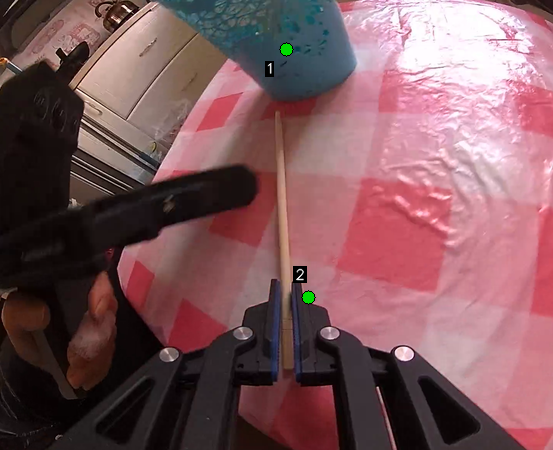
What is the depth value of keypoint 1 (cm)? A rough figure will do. 14
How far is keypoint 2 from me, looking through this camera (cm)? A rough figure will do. 12
